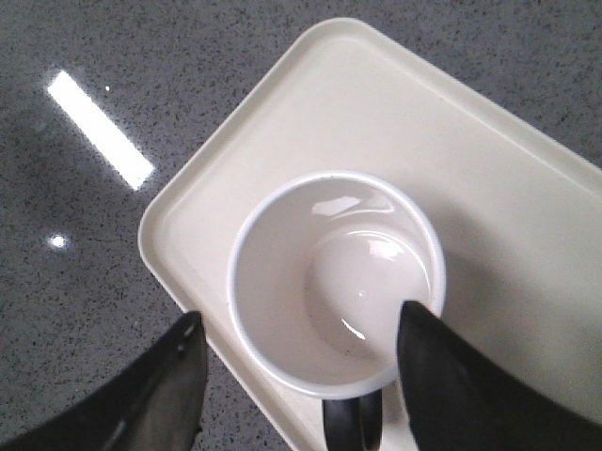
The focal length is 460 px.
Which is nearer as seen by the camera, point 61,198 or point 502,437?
point 502,437

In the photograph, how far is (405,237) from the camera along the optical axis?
0.274 metres

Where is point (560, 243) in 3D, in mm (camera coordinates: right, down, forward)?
(140, 16, 250)

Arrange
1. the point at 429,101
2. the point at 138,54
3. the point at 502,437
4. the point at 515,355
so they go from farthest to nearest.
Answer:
the point at 138,54
the point at 429,101
the point at 515,355
the point at 502,437

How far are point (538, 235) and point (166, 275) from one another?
230mm

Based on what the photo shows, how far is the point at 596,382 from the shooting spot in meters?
0.230

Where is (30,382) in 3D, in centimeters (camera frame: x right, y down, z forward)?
(-19.2, 12.1, 33.5)

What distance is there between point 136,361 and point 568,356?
8.96 inches

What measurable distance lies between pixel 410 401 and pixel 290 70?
26.9cm

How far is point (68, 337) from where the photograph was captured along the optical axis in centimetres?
33.6

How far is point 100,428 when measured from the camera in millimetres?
67

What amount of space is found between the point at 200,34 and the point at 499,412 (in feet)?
1.201

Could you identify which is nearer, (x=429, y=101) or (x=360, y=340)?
(x=360, y=340)

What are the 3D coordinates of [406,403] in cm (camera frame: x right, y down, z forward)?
(2.5, 4.4, 10.8)

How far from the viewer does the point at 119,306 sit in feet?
1.080

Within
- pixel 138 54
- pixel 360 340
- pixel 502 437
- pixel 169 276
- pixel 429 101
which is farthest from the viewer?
pixel 138 54

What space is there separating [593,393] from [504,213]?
0.324 feet

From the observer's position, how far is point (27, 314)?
353 mm

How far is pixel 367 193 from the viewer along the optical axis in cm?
21.3

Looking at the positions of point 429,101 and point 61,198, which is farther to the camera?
point 61,198

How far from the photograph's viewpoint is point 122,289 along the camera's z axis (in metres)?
0.333

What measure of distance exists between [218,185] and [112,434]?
10.59 inches

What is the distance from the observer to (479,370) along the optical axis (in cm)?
8.1
